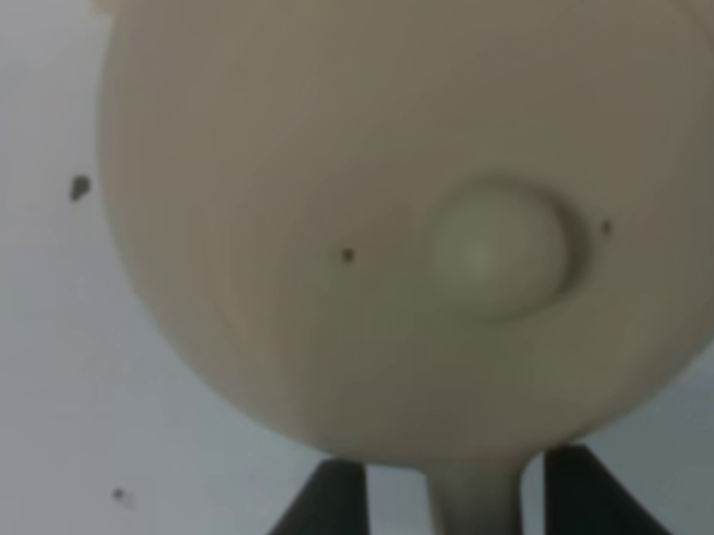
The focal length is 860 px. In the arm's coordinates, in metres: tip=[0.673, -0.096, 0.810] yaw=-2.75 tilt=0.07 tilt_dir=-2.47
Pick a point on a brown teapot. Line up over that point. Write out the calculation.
Brown teapot: pixel (442, 187)
Going straight down, the gripper lands at: (448, 486)
Offset right in the picture ~ -0.002 m
Offset up in the picture ~ 0.044 m
Picture right, in the arm's axes = (cos(yaw), sin(yaw)) = (cos(-2.75), sin(-2.75)) = (-0.924, -0.382)
Picture up, in the arm's axes = (-sin(yaw), cos(yaw)) = (0.382, -0.924)
Move = offset right * picture right + offset up * picture up = -0.002 * (-0.924, -0.382) + 0.044 * (0.382, -0.924) = (0.019, -0.040) m
New position = tip + move = (0.673, -0.096) + (0.019, -0.040) = (0.692, -0.136) m
Length of the move = sqrt(0.019**2 + (-0.040)**2) = 0.044 m
Lined up before the move (within 0.02 m)? 0.044 >= 0.02, so no
